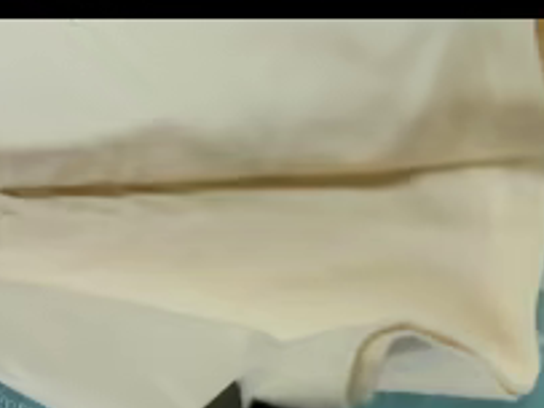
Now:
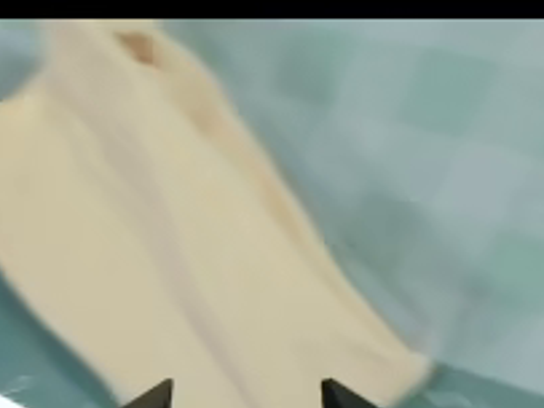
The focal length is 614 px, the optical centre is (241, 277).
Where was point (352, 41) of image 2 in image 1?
out of view
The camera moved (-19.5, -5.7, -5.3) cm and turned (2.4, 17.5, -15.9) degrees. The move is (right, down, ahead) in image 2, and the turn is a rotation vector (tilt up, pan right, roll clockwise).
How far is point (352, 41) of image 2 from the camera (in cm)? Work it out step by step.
Match in image 1: out of view, so can't triangulate
Depth: about 33.3 cm
